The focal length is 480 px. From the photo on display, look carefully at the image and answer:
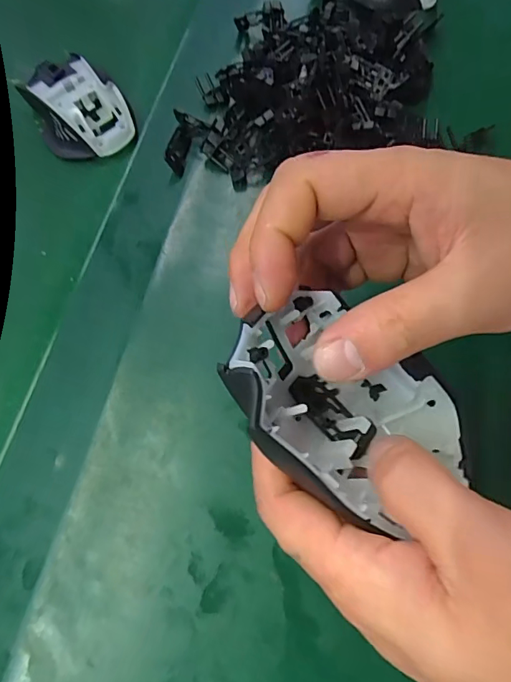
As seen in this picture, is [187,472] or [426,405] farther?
[187,472]

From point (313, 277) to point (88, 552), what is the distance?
0.629 feet

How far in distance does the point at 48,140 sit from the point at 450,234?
0.339 meters

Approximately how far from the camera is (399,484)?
16.5 centimetres

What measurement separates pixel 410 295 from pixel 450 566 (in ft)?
0.294

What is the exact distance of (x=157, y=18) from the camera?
1.081 metres

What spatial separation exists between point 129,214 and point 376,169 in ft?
0.758

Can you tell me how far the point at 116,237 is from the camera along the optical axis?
0.347 meters

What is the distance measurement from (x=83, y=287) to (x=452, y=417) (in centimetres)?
25.0

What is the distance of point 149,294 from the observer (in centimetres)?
32.5

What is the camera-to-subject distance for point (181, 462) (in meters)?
0.284

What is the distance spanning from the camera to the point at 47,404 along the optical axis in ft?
0.976

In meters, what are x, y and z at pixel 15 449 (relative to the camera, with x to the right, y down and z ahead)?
(-0.142, 0.064, 0.285)

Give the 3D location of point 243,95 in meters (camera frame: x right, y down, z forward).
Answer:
(-0.009, -0.185, 0.363)

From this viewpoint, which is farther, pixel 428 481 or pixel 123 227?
pixel 123 227

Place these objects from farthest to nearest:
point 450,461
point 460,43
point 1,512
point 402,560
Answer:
1. point 460,43
2. point 1,512
3. point 450,461
4. point 402,560

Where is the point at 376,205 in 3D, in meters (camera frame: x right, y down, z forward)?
(0.044, -0.049, 0.175)

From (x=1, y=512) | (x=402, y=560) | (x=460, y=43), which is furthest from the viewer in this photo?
(x=460, y=43)

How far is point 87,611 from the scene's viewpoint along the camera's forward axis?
253 millimetres

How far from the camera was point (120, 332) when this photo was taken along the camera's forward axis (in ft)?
1.036

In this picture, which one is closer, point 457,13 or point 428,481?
point 428,481

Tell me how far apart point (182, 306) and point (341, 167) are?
17.9cm

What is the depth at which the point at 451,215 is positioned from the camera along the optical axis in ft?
0.566
